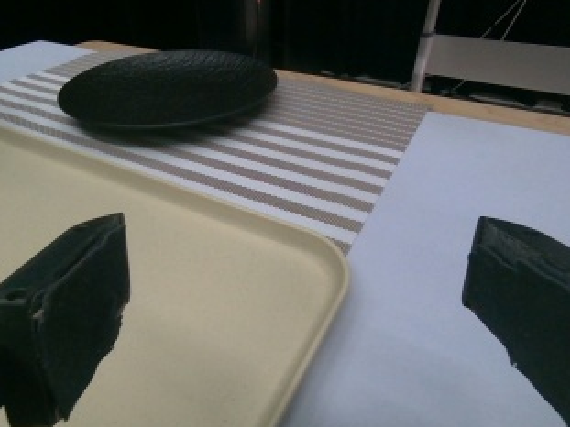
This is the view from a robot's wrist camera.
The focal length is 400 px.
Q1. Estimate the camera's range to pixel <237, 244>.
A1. About 22.8 centimetres

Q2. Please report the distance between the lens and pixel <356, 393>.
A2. About 16.4 centimetres

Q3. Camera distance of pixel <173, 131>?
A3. About 34.6 centimetres

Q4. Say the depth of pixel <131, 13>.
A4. About 134.8 centimetres

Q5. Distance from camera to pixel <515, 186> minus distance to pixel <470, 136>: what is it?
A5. About -6.0 centimetres

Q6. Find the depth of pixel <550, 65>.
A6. About 142.2 centimetres

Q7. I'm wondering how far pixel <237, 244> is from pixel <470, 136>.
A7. About 23.4 centimetres

